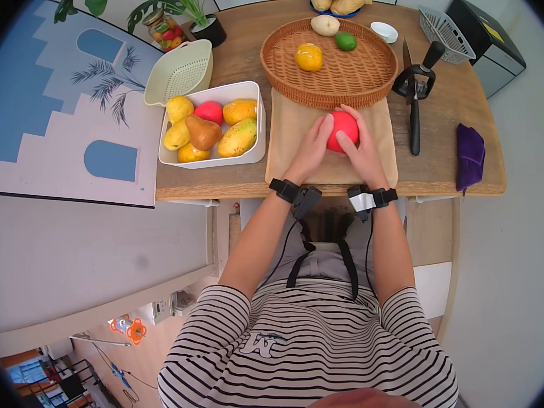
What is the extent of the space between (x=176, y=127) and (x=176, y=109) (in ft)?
0.14

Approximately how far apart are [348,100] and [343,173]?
157mm

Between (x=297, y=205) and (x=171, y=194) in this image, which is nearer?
(x=297, y=205)

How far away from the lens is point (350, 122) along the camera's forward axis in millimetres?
340

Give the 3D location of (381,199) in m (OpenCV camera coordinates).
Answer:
(0.202, -0.009, 0.350)

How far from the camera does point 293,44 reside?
0.47 m

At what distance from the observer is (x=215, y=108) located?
0.44 metres

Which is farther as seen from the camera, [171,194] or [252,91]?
[171,194]

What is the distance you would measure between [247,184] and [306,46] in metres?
0.37

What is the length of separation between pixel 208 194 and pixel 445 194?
23.57 inches

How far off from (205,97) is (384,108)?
42.3cm

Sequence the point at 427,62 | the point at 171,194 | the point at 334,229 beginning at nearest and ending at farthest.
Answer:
the point at 427,62, the point at 171,194, the point at 334,229

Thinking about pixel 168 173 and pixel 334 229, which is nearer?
pixel 168 173

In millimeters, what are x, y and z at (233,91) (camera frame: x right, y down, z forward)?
(-94, -268, 440)

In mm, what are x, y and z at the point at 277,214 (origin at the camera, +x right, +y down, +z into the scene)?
(9, 20, 382)

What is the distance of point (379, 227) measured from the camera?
0.36 meters

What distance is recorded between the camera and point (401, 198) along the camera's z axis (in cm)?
58.4

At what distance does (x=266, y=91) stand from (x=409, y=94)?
375mm

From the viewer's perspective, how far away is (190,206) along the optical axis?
3.489ft

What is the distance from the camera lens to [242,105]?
43.3 centimetres

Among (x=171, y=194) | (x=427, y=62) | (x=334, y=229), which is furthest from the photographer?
(x=334, y=229)

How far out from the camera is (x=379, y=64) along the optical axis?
0.41m

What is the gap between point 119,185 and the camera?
420 mm
